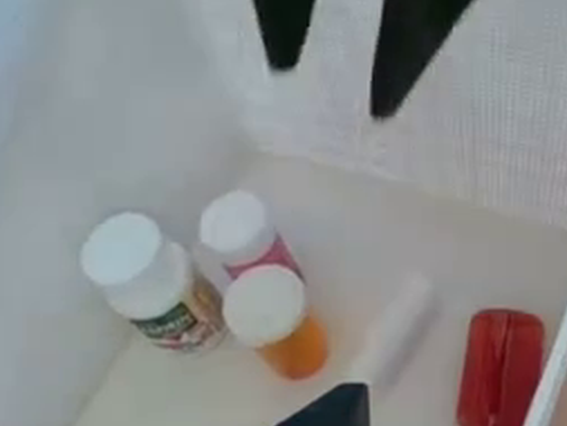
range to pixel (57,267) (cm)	42.6
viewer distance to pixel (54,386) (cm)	44.5
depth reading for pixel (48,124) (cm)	39.6
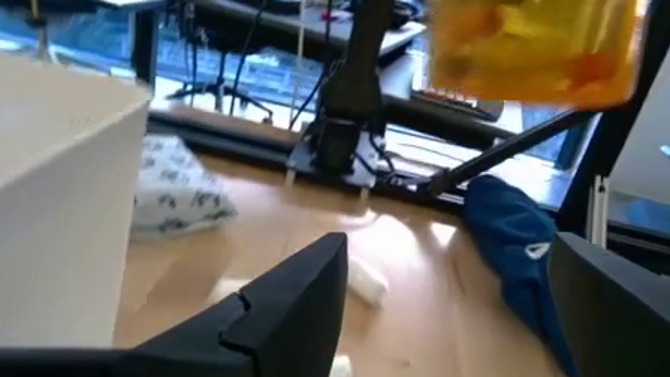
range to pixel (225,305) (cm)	7.4
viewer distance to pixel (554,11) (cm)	8.1
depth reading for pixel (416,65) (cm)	124.5
